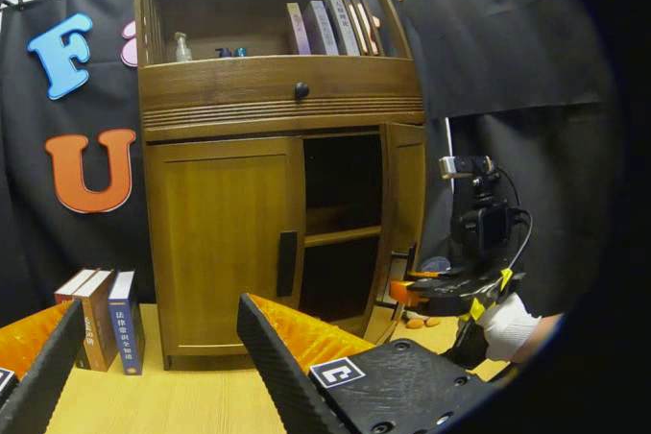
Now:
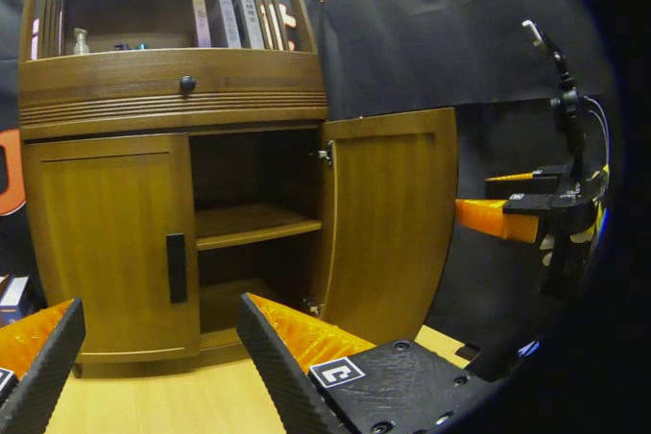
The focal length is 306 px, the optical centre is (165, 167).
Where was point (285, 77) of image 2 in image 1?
[387, 83]
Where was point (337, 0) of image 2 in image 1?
[415, 0]
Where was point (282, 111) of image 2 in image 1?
[384, 116]
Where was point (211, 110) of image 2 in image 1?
[322, 115]
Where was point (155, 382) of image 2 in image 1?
[243, 376]
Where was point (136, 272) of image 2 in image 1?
[248, 267]
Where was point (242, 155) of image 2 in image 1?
[340, 157]
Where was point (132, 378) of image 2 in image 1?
[221, 372]
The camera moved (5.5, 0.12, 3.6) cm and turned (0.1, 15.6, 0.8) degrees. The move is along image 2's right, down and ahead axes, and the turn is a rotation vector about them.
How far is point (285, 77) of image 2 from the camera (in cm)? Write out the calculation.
In image 1: (387, 83)
Lens distortion: too large to triangulate
Estimated depth ≈ 49.3 cm
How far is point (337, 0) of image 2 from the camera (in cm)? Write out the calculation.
In image 1: (415, 0)
Lens distortion: too large to triangulate
Estimated depth ≈ 103.4 cm
